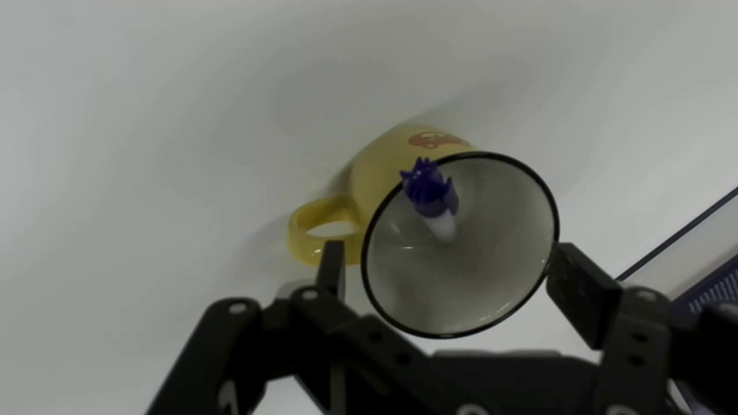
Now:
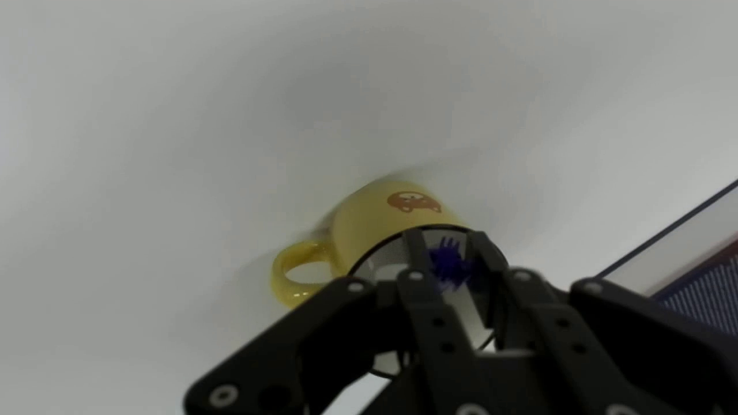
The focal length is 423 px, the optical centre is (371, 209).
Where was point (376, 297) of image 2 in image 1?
on the gripper
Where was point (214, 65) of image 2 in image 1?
[244, 60]
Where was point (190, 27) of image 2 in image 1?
[218, 22]
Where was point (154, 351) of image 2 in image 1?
hidden
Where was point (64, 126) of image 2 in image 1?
[95, 133]
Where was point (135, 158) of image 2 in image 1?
[167, 161]
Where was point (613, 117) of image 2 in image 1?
[655, 91]
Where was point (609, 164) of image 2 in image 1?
[652, 141]
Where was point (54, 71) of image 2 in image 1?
[82, 76]
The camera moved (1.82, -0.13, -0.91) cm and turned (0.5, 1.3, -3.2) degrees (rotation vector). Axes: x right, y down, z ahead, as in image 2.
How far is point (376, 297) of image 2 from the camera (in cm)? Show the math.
Match in image 1: it moves with the camera, so can't triangulate
Depth ≈ 12.5 cm
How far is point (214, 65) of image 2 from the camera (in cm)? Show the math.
Match in image 1: (244, 60)
Lens distortion: small
Without the rotation = (244, 60) rotated by (-0.5, -1.3, 3.2) degrees = (242, 56)
Disparity in x = 242 - 214 = 28 px
Pixels from centre = 242 - 371 = -129 px
Depth = (focal length * move right - pixels from centre * move ahead) / disparity = (423 * 1.82 - (-129) * (-0.91)) / 28 = (769.86 - 117.39) / 28 = 652.47 / 28 = 23.3 cm
